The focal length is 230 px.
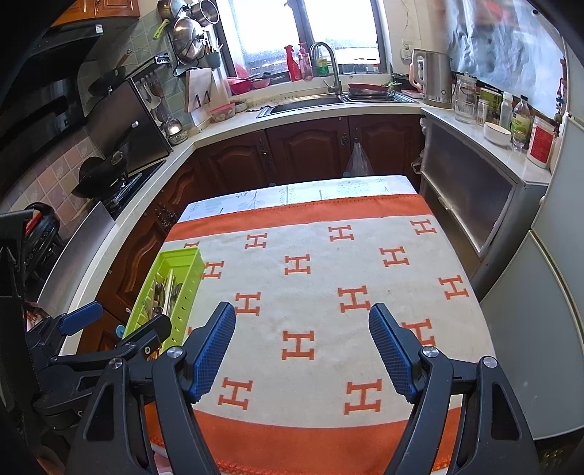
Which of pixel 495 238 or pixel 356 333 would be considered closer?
pixel 356 333

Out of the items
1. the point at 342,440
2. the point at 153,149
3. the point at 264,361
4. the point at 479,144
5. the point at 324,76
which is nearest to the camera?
the point at 342,440

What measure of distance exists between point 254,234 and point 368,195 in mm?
283

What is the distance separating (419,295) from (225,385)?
12.83 inches

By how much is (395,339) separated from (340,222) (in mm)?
389

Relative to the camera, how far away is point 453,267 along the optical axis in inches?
13.15

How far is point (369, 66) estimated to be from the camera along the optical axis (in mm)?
1048

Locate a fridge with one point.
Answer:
(540, 300)

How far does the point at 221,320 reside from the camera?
0.333ft

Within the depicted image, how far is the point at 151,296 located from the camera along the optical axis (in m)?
0.380

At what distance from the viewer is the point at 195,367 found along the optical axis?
0.070 m

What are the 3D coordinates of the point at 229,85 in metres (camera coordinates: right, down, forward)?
(-0.479, -1.086, 1.118)

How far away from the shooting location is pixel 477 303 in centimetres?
27.8

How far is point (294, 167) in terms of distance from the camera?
39.86 inches

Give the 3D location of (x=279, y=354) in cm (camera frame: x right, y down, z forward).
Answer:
(-3.3, 14.8, 29.5)

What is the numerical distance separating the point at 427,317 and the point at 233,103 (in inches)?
53.83

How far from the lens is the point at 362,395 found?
236mm

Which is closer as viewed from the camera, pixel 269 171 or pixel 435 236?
pixel 435 236
